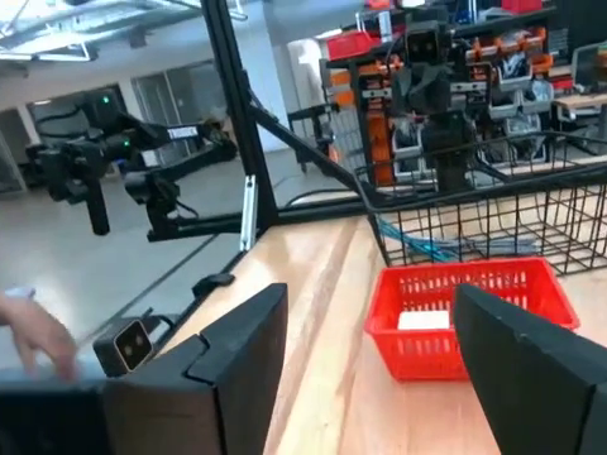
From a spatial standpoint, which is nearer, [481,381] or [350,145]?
[481,381]

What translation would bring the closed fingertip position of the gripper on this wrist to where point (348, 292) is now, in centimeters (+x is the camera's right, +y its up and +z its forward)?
(3.8, -6.1, 39.5)

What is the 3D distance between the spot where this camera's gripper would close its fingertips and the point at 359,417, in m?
0.240

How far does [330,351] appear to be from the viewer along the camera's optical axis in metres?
0.398

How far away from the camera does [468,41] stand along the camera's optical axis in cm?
201.9

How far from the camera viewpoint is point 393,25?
2.610 meters

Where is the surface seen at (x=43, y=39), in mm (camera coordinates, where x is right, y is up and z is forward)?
(-2862, 2076, 4715)

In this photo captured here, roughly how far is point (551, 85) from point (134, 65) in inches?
173.75

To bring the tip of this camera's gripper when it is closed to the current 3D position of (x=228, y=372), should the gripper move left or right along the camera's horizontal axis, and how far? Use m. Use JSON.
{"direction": "left", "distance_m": 0.030}

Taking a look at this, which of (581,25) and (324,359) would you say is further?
(581,25)

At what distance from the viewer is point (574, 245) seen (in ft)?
1.579

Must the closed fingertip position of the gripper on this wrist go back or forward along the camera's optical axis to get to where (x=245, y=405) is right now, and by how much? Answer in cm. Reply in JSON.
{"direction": "back", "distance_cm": 3.5}

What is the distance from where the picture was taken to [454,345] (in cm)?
30.3

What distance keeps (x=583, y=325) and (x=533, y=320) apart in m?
0.344

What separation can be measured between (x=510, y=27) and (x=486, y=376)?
2325mm

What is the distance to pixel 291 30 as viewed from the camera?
462.2cm

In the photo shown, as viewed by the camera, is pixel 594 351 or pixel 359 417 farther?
pixel 359 417

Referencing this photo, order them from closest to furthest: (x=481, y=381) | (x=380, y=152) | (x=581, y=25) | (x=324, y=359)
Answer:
(x=481, y=381) → (x=324, y=359) → (x=380, y=152) → (x=581, y=25)

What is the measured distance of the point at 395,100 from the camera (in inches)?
22.30

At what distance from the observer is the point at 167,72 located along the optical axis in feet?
16.062

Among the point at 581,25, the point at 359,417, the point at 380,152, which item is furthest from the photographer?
the point at 581,25

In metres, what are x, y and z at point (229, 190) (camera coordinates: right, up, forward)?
(-0.171, 0.087, 0.978)

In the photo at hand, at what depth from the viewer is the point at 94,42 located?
4.763 meters

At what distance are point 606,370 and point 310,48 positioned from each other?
503.7 centimetres

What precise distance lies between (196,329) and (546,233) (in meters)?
0.472

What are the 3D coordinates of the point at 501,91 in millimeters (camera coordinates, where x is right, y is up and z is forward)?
(1002, 688, 2011)

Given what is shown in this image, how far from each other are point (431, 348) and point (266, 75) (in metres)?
4.902
